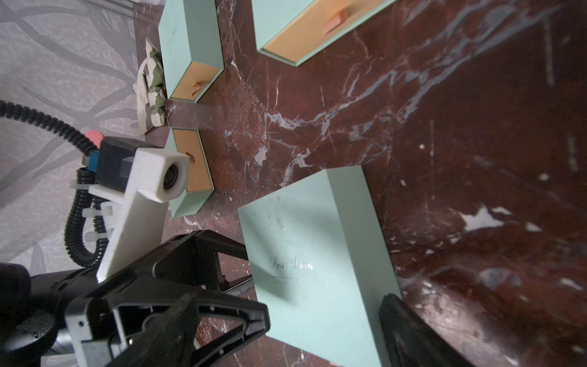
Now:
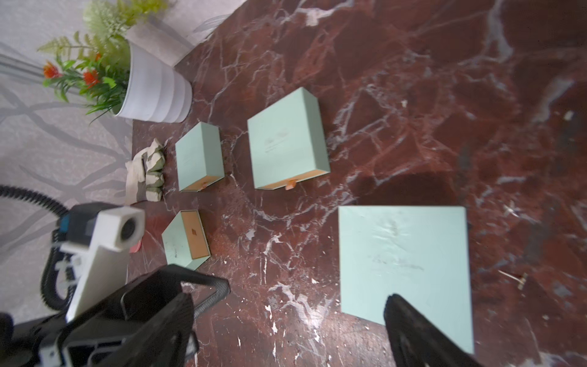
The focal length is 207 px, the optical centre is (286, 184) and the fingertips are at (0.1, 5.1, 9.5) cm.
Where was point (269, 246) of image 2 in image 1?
[289, 174]
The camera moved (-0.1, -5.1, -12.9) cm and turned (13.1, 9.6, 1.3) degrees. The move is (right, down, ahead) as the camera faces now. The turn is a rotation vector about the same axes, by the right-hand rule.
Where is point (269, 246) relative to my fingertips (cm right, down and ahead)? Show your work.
Same point in image 1: (289, 174)
Lens distortion: small, but non-square pixels can throw off triangulation
Depth by eye ≈ 29.4 cm
Right of the camera ≈ -2.5 cm
Down from the camera ≈ 8.2 cm
Offset = (right, down, depth) − fingertips = (-2.5, 8.2, 29.4) − (0.1, 5.1, 9.5) = (-2.6, 3.1, 19.9) cm
Between the fingers? no
